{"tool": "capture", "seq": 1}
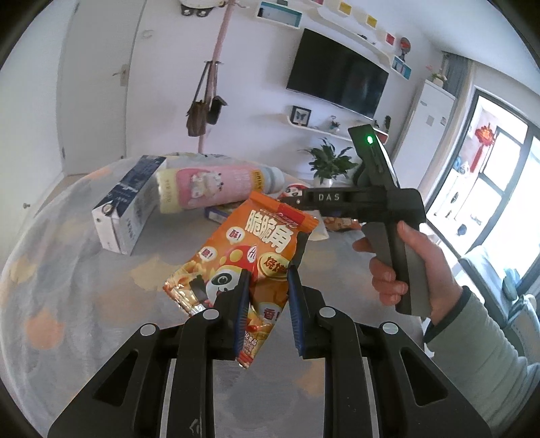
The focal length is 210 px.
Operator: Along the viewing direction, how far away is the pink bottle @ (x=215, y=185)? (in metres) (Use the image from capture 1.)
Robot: The pink bottle @ (x=215, y=185) sits about 0.22m away.
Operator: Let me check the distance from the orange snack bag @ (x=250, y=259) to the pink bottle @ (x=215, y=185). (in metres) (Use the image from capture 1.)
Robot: Straight line: 0.12m.
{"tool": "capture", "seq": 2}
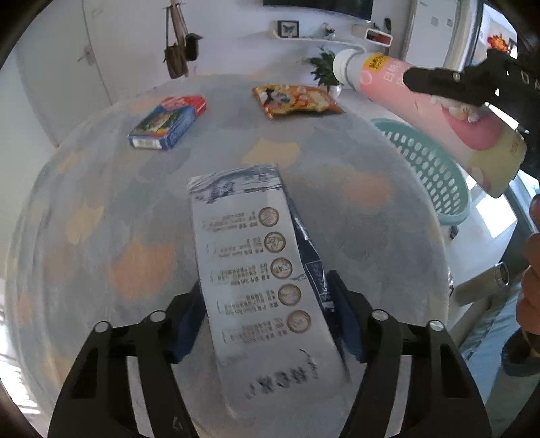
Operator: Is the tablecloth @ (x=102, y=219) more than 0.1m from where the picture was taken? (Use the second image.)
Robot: yes
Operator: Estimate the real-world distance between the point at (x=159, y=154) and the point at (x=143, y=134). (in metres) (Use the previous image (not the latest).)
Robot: Just about 0.25m.
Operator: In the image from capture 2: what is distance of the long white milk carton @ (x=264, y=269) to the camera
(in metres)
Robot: Close to 0.09m.
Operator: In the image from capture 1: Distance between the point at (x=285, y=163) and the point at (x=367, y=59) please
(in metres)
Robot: Approximately 1.45m.
